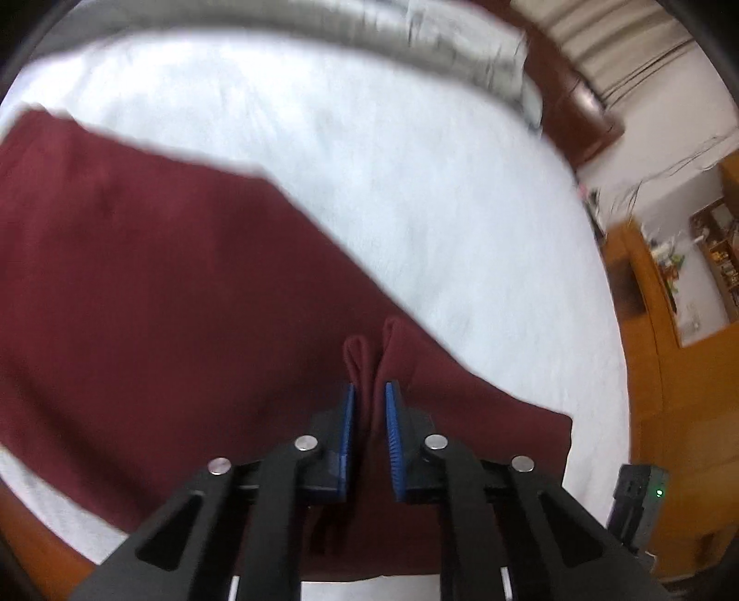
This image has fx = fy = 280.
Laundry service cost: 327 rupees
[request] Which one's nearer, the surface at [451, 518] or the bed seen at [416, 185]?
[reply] surface at [451, 518]
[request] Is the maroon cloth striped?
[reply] No, it's plain.
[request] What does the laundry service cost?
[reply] 327 rupees
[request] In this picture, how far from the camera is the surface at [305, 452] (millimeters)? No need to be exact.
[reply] 76
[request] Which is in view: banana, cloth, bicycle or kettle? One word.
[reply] Cloth
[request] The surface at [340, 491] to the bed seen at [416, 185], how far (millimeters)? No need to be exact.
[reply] 305
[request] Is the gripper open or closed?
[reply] The gripper is slightly open, with cloth between its fingers.
